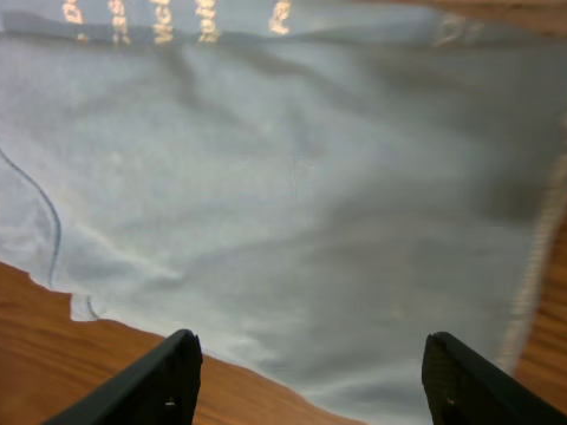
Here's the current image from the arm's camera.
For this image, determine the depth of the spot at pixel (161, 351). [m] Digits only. 0.080
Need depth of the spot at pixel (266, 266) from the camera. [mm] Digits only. 191
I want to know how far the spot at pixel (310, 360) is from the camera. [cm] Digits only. 20.3
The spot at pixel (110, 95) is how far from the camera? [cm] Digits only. 18.3
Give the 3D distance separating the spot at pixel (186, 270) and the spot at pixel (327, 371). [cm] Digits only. 9.2
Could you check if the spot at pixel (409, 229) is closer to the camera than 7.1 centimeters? no
